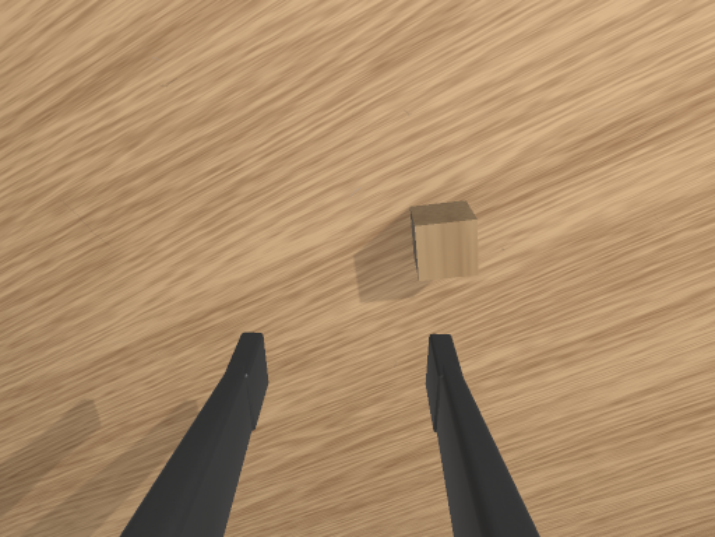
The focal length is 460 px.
1. Say which is nearer to the lens: the spot at pixel (479, 95) or the spot at pixel (298, 400). Answer in a sentence.
Weighing the spot at pixel (479, 95) against the spot at pixel (298, 400) for camera distance, the nearer is the spot at pixel (479, 95).
2. How far does the camera sit from the block located at (444, 241)? (in mm) Answer in a sentence.
From the look of it, the block located at (444, 241) is 223 millimeters from the camera.
3. What's the camera's distance to the spot at pixel (77, 327)? (in mm) Answer in a sentence.
The image puts the spot at pixel (77, 327) at a depth of 285 millimeters.
4. What depth would a depth sensor at the camera report for the spot at pixel (433, 136)? (in mm) Answer in a sentence.
From the viewpoint of this photo, the spot at pixel (433, 136) is 230 millimeters away.
5. The spot at pixel (423, 84) is it farther from camera than the spot at pixel (207, 308)? Reply YES or NO.
NO
